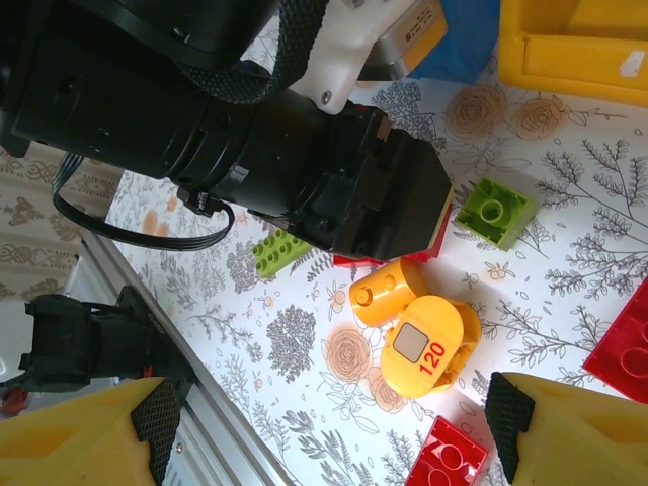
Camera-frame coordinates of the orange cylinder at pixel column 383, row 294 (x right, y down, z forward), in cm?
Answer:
(3.6, 3.3, 25.4)
